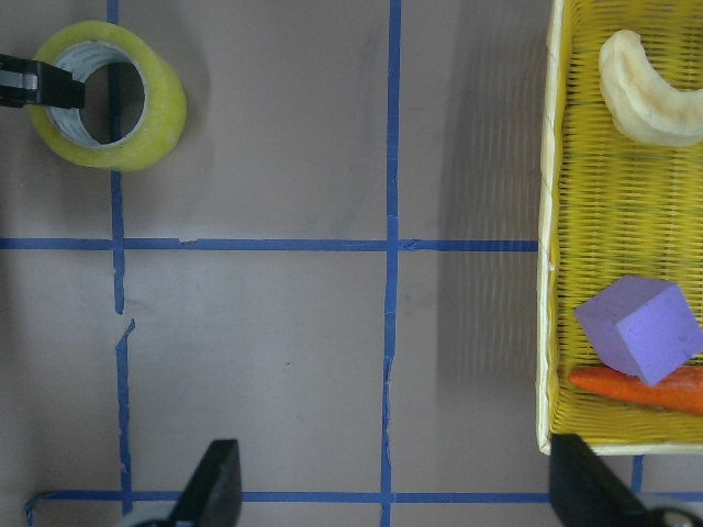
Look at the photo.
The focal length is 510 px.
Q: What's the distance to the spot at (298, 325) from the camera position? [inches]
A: 18.4 in
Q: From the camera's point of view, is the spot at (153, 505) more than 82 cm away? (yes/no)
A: No
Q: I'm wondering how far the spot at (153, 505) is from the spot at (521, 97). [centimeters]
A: 50.6 cm
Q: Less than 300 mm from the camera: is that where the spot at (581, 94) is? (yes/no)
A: No
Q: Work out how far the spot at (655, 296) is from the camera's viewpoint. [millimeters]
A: 384 mm
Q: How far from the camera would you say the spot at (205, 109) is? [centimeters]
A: 44.8 cm
